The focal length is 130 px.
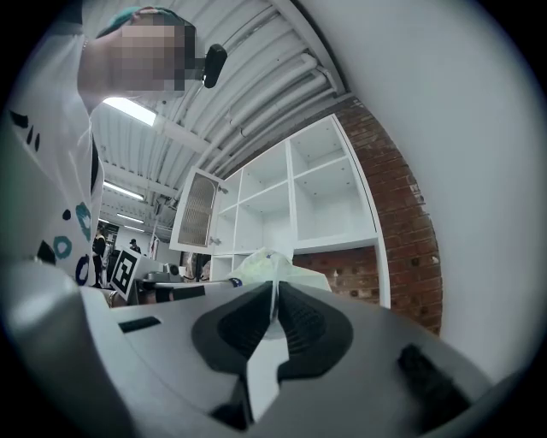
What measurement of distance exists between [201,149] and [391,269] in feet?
8.046

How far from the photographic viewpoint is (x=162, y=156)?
187.3 centimetres

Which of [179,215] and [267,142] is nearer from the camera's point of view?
[179,215]

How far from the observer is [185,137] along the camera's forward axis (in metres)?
1.468

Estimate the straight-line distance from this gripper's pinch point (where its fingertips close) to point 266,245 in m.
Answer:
0.810

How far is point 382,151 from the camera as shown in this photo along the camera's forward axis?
620 mm

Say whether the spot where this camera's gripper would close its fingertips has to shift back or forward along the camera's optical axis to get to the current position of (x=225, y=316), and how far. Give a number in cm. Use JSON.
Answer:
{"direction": "back", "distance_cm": 5.3}

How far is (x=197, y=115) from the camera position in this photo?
1324 millimetres

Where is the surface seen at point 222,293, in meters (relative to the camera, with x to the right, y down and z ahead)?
(-0.038, 0.054, 0.079)

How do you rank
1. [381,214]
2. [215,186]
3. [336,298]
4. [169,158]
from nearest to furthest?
1. [336,298]
2. [381,214]
3. [215,186]
4. [169,158]

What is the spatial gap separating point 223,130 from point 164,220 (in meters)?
4.614

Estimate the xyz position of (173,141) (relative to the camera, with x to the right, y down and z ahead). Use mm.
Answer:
(-1718, -1265, 1645)

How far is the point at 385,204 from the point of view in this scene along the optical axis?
21.99 inches

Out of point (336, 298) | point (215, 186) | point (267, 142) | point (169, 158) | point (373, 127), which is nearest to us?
point (336, 298)

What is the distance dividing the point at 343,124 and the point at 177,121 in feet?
6.919

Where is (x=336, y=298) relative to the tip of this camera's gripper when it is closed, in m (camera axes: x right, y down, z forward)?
(0.046, 0.000, -0.034)

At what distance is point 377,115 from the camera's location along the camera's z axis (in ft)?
2.072

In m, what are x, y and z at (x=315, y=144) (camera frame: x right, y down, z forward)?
(0.247, -0.456, 0.729)

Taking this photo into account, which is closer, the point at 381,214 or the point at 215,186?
the point at 381,214

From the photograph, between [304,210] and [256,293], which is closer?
[256,293]

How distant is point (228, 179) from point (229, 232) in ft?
1.528

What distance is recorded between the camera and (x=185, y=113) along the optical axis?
1256 millimetres

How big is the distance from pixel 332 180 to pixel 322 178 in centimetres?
6.1

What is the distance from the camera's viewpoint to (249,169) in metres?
0.974

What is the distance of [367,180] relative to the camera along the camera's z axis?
2.130 ft

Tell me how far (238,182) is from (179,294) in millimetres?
1096

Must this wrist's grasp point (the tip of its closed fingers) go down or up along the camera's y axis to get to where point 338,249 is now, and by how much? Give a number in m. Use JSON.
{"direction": "down", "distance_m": 0.101}
